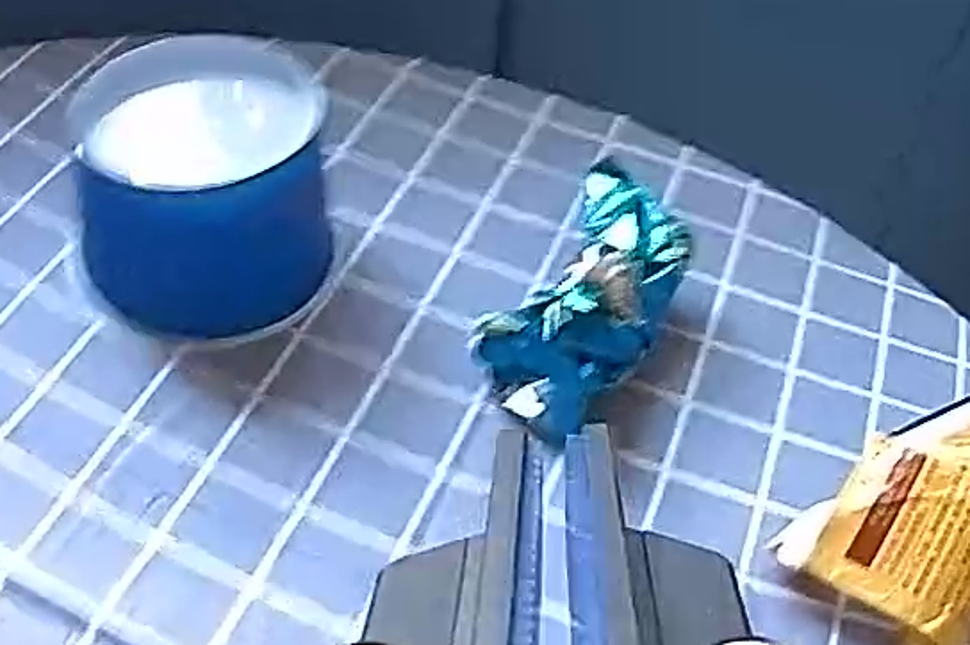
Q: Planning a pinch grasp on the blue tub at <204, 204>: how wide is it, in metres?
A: 0.069 metres
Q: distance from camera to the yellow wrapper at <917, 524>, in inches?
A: 9.7 inches
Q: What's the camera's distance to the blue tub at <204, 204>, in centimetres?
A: 27.1 centimetres
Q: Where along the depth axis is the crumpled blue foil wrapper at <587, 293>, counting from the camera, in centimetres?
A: 29.3 centimetres
